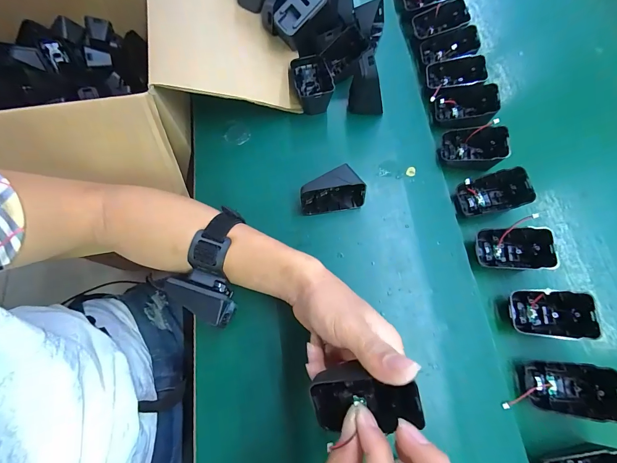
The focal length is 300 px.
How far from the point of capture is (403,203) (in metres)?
0.346

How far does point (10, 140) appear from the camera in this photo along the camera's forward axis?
0.298 meters

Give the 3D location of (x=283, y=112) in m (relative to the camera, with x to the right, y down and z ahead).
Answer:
(-0.032, -0.151, 0.380)

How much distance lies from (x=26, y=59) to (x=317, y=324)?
0.716 metres

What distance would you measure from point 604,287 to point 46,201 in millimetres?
562

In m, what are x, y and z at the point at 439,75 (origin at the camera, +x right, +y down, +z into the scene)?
(0.173, -0.207, 0.396)

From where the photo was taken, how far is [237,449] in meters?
0.270

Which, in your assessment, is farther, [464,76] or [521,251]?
[464,76]

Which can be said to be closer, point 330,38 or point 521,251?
point 521,251

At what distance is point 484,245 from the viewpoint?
12.99 inches

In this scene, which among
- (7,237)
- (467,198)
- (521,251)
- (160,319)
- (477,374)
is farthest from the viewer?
(160,319)

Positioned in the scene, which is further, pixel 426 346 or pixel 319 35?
pixel 319 35

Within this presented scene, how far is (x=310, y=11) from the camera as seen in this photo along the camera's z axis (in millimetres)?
349

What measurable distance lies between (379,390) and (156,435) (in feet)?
1.053

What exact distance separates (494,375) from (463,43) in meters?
0.396

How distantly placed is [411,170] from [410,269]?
122mm

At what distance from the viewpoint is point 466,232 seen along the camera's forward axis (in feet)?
1.177

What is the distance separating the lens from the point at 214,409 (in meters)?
0.285

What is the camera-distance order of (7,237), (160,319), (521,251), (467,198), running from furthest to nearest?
(160,319) → (467,198) → (521,251) → (7,237)

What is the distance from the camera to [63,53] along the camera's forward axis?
0.558m

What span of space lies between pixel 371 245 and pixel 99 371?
1.086ft

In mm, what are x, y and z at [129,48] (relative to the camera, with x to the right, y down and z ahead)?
(-353, -361, 590)

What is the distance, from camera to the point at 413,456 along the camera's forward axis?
0.157 m
